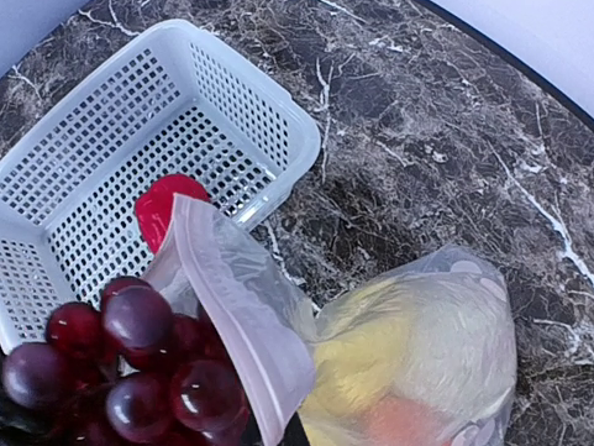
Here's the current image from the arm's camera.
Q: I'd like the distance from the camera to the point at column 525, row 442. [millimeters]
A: Approx. 317 millimeters.
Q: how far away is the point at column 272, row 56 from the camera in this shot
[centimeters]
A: Approx. 50.9 centimeters.
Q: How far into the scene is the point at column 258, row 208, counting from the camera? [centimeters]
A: Approx. 32.6 centimeters.
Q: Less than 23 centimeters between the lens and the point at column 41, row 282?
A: No.
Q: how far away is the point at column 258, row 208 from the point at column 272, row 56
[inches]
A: Approx. 10.7 inches.
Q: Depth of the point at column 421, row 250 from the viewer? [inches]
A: Approx. 15.7 inches.
